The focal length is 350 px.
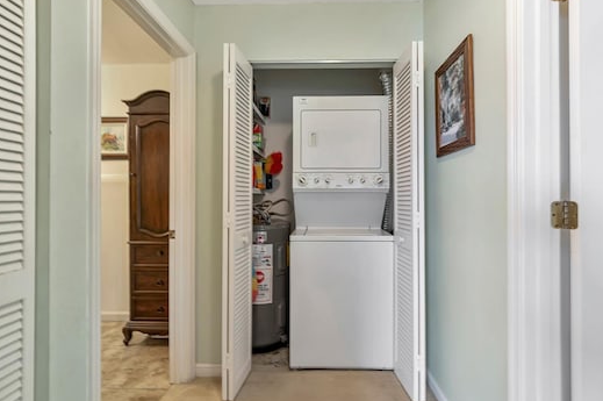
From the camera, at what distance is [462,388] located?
5.70ft

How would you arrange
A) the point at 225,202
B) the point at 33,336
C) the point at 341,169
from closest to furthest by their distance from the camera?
the point at 33,336, the point at 225,202, the point at 341,169

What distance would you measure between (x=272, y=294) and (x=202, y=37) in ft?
6.52

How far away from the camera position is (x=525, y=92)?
3.86 ft

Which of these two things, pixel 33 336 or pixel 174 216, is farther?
pixel 174 216

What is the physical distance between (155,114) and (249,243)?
1.45 metres

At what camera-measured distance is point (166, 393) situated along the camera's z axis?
7.37 feet

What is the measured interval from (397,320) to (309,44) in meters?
2.02

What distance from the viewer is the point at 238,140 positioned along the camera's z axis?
223cm

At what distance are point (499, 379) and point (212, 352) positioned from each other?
1826 mm

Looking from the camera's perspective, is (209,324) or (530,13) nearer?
(530,13)

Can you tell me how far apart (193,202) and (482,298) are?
183 centimetres

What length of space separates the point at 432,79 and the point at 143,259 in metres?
2.65

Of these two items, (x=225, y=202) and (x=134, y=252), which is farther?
(x=134, y=252)

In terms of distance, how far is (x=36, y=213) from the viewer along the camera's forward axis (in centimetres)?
118

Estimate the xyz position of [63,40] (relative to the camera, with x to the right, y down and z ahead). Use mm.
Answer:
(-840, -566, 1242)

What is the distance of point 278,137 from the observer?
336 centimetres

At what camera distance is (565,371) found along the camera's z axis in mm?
1168

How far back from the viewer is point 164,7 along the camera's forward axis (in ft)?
6.64

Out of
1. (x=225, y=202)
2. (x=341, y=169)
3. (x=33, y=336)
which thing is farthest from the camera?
(x=341, y=169)

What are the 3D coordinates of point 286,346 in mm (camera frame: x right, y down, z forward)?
(-126, 1230, 2945)

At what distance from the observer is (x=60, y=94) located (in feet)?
4.07

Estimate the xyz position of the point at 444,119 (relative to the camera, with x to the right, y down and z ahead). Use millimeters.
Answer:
(793, -451, 1916)
